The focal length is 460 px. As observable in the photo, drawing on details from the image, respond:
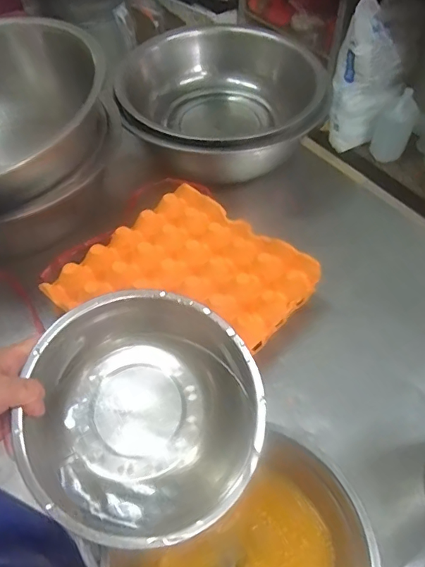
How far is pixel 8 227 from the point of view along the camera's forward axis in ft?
2.687

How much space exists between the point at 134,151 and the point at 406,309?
0.659 meters

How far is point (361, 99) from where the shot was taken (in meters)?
2.019

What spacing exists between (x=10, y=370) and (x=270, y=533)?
34.1 centimetres

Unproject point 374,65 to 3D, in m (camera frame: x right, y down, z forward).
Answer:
(0.675, -0.909, 1.920)

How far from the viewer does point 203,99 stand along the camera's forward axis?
103.1 cm

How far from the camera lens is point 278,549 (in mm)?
516

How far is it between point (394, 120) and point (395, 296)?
1.562 metres

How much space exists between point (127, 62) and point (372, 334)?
69.8 cm

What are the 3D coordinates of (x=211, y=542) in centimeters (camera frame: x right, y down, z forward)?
(-0.2, 28.9, 51.5)

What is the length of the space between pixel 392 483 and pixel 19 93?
910mm

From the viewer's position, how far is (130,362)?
1.641 ft

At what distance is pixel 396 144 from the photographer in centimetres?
210.9

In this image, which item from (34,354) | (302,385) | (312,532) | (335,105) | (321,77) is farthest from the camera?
(335,105)

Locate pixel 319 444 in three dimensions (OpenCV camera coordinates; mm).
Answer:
(139, 210, 600)

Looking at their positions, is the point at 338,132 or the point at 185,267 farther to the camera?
the point at 338,132

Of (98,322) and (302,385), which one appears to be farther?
(302,385)

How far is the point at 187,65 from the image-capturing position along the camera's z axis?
991mm

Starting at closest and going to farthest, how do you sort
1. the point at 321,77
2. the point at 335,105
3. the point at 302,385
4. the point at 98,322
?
the point at 98,322 → the point at 302,385 → the point at 321,77 → the point at 335,105

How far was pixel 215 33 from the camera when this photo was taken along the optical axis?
1.003m

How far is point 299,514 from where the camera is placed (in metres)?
0.531

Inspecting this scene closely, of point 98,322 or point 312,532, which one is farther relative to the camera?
point 312,532

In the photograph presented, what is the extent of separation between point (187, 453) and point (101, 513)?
9.8cm
